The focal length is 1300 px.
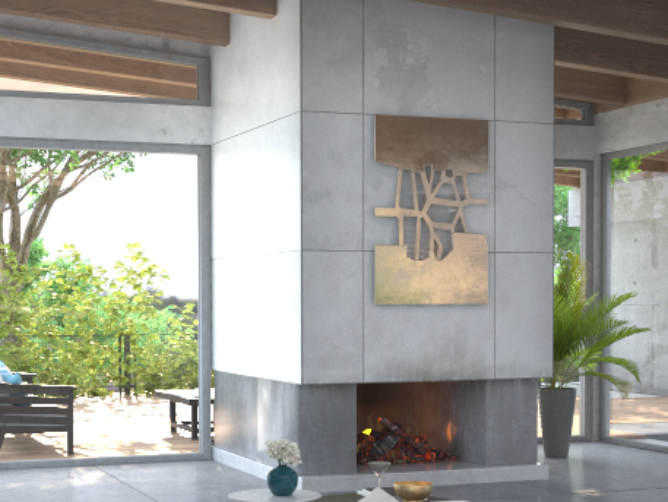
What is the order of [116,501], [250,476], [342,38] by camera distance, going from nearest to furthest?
[116,501], [342,38], [250,476]

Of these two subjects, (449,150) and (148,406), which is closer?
(449,150)

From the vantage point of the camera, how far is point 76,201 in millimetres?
10658

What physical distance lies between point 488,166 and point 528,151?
0.35m

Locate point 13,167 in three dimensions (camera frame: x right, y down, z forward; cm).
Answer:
(-259, -67, 1047)

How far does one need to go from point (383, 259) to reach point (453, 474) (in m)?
1.68

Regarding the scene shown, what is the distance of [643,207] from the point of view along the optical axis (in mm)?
11936

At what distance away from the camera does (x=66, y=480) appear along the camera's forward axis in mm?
9654

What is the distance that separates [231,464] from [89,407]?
1.28m

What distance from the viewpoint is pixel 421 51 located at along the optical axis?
9521 mm

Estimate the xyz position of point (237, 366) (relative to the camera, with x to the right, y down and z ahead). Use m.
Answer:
(-0.78, 0.93, 10.37)

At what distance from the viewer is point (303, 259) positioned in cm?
911

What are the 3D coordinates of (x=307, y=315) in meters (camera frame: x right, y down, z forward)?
(-0.19, 0.45, 9.10)

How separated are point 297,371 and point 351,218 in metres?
1.15

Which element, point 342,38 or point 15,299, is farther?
point 15,299

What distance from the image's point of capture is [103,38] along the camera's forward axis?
1081cm

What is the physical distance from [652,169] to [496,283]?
2.86 m

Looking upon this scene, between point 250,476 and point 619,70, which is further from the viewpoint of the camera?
point 619,70

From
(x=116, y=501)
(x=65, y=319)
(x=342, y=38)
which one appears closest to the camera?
(x=116, y=501)

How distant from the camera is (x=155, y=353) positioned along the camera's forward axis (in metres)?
10.9

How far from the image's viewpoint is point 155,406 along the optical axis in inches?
427

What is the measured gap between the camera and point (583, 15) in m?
9.34

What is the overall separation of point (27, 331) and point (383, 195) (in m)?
3.23
